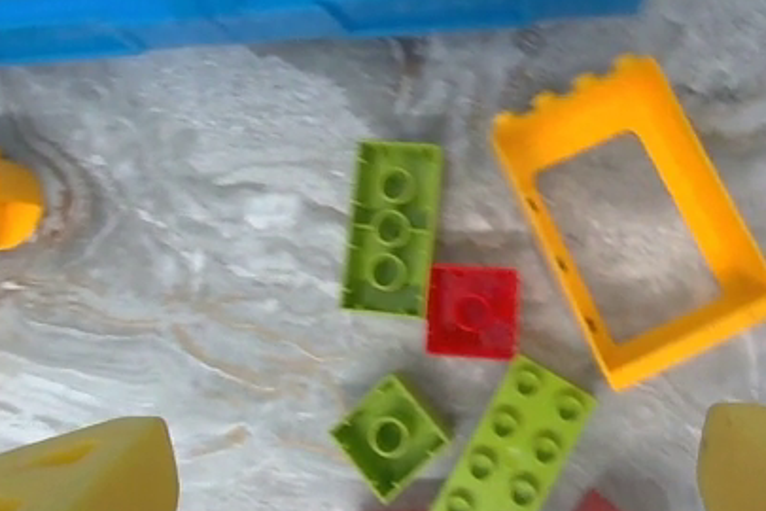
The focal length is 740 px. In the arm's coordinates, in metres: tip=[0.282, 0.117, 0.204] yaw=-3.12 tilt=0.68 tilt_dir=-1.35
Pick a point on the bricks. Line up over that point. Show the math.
Bricks: at (470, 309)
Where the gripper would land: (512, 374)
Offset right in the image ≈ -0.015 m
Offset up in the image ≈ 0.022 m
Image right, in the arm's axes = (cos(yaw), sin(yaw)) = (cos(-3.12), sin(-3.12)) = (-1.000, -0.022)
Image up, in the arm's axes = (-sin(yaw), cos(yaw)) = (0.022, -1.000)
Move = offset right × image right + offset up × image up = -0.015 × (-1.000, -0.022) + 0.022 × (0.022, -1.000) = (0.015, -0.022) m
Target = tip + move = (0.282, 0.117) + (0.015, -0.022) = (0.297, 0.095) m
Length of the move = √(0.015² + (-0.022)²) = 0.027 m
Lined up before moving (within 0.02 m)? 0.027 ≥ 0.02, so no
